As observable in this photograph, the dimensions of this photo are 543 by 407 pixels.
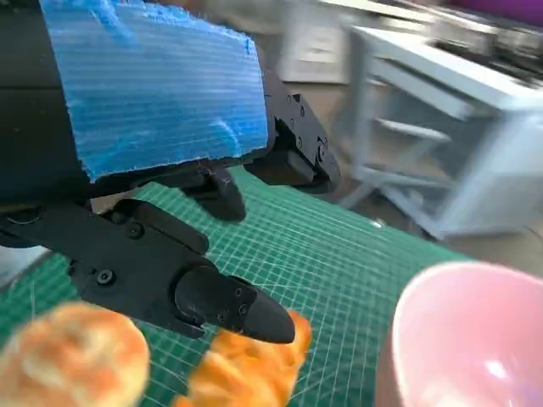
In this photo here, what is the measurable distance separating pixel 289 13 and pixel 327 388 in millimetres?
2688

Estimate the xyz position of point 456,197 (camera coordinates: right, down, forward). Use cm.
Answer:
(75.7, -3.1, 134.9)

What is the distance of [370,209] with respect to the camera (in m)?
1.627

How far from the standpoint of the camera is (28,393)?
160 millimetres

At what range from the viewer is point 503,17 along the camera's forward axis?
53.93 inches

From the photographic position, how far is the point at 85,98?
0.052 meters

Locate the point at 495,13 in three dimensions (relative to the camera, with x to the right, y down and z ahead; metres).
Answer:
(0.947, -0.813, 1.391)

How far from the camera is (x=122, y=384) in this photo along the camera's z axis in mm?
176

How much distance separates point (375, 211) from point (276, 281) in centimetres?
141.2

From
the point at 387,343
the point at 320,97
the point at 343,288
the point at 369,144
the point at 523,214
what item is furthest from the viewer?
the point at 320,97

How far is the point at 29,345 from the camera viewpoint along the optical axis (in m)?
0.176

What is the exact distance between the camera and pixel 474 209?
4.644 ft

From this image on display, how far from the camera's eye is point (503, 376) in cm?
24.2

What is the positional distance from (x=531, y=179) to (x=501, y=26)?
66.2 centimetres

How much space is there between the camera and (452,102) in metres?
1.130

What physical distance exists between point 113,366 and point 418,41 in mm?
1683

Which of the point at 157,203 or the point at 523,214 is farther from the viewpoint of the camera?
the point at 523,214

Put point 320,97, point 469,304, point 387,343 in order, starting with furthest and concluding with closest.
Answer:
point 320,97
point 469,304
point 387,343

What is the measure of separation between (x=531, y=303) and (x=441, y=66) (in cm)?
113.2

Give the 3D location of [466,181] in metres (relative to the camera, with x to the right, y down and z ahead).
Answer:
(0.735, -0.092, 1.240)

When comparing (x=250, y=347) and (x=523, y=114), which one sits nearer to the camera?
(x=250, y=347)

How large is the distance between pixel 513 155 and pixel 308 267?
1.309 m

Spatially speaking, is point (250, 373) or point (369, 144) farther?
point (369, 144)
